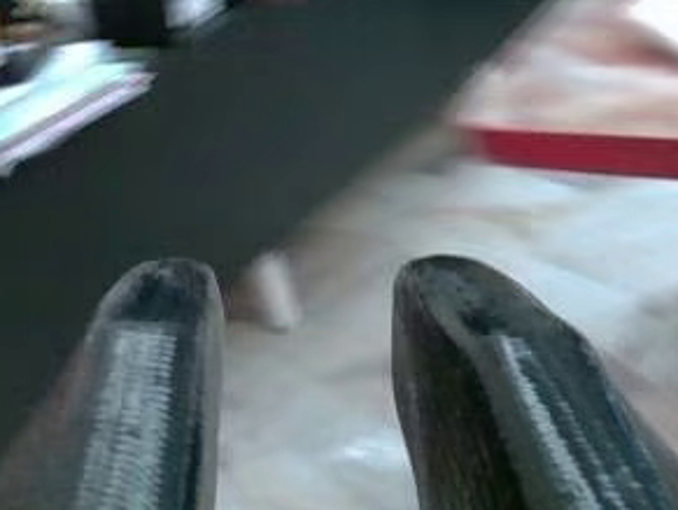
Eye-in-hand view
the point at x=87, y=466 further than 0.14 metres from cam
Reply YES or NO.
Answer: NO
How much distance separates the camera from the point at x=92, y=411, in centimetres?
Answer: The depth is 6.6 centimetres.
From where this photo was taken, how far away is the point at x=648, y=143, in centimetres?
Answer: Close to 35.9 centimetres.
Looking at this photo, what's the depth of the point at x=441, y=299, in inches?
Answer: It's roughly 3.3 inches from the lens.
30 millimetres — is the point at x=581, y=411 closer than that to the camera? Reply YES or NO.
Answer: NO
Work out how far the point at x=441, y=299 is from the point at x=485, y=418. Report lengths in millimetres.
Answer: I get 16 millimetres.
